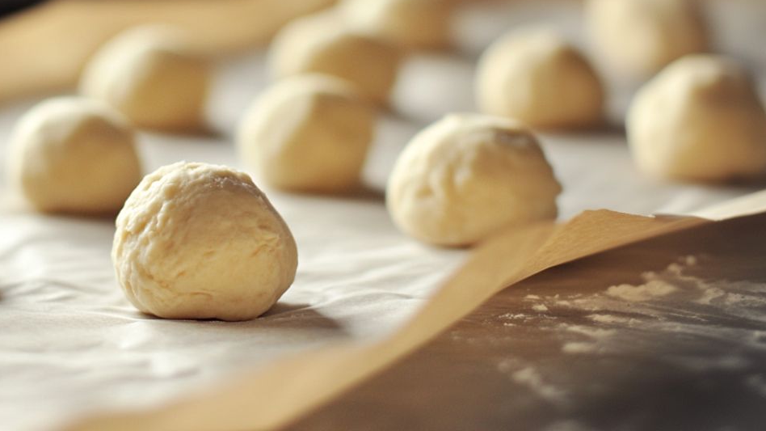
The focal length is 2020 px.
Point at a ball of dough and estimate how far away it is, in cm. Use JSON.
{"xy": [201, 244], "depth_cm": 48.7}
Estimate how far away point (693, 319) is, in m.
0.49
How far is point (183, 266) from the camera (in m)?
0.48
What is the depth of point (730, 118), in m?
0.61
